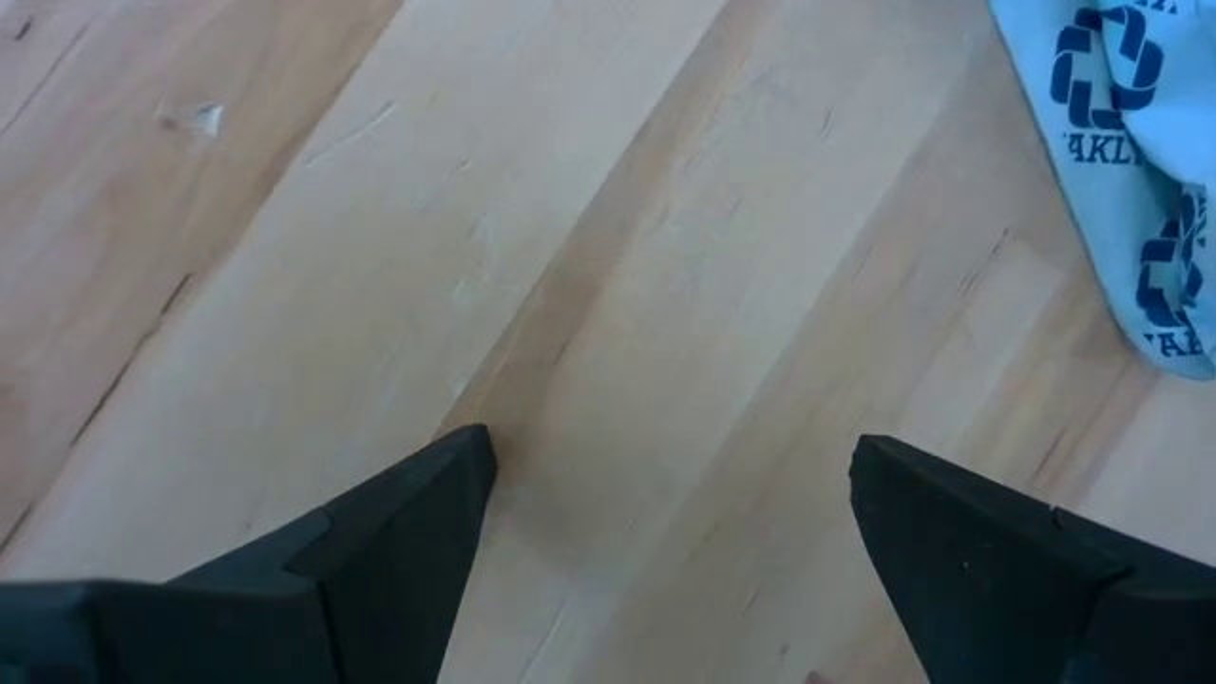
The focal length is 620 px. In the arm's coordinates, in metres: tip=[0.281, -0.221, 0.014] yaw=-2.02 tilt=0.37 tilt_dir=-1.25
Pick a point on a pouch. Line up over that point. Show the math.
Pouch: at (1140, 171)
Where the gripper would land: (657, 445)
Error right in the image ≈ 0.099 m
Error up in the image ≈ 0.053 m
Image right, in the arm's axes = (cos(yaw), sin(yaw)) = (cos(-2.02), sin(-2.02)) = (-0.434, -0.901)
Image up, in the arm's axes = (-sin(yaw), cos(yaw)) = (0.901, -0.434)
Move = error right × image right + error up × image up = 0.099 × (-0.434, -0.901) + 0.053 × (0.901, -0.434) = (0.005, -0.112) m
Target = tip + move = (0.281, -0.221) + (0.005, -0.112) = (0.286, -0.333) m
Length of the move = √(0.005² + (-0.112)²) = 0.112 m
Lined up to begin with (within 0.02 m)? 0.112 ≥ 0.02, so no
